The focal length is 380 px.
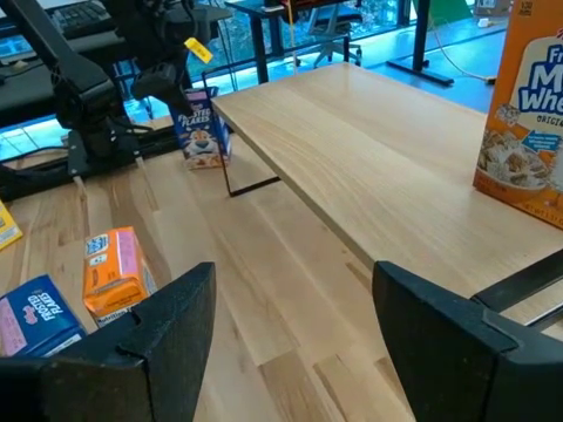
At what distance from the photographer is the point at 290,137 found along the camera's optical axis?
36.1cm

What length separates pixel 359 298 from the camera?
0.39 m

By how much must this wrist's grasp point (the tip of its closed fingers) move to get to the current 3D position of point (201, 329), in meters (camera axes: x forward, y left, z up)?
(-0.022, 0.024, -0.009)

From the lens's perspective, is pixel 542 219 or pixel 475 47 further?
pixel 475 47

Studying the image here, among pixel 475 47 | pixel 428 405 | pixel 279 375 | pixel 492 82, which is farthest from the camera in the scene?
pixel 475 47

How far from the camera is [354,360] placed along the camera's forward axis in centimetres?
33.3

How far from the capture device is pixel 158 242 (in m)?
0.49

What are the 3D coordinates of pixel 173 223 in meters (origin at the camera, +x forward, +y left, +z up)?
(0.520, 0.150, -0.017)

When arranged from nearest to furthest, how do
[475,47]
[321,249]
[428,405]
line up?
[428,405]
[321,249]
[475,47]

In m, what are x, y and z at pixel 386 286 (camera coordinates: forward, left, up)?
(0.096, -0.026, -0.019)

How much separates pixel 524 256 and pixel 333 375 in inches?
7.19

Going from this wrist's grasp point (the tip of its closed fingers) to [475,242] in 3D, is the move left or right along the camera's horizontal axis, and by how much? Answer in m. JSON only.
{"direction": "right", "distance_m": 0.108}

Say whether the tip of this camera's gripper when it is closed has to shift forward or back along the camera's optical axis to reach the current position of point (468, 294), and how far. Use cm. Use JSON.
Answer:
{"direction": "forward", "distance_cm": 8.8}

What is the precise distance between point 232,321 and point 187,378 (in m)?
0.31

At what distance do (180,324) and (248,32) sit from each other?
3256 mm

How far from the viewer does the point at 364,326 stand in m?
0.36

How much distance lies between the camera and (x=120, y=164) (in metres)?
0.66

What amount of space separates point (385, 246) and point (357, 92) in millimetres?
255

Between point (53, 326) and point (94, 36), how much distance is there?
0.94 metres

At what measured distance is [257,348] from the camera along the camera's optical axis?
35.1 cm

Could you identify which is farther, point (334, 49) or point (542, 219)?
point (334, 49)

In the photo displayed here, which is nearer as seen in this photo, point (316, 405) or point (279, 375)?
point (316, 405)

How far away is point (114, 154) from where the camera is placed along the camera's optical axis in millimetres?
654

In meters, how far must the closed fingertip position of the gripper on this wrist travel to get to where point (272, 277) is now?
0.32

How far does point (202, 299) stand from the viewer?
0.09 meters

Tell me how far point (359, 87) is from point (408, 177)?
195 millimetres

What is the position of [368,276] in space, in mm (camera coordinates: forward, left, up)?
(410, -92, -69)
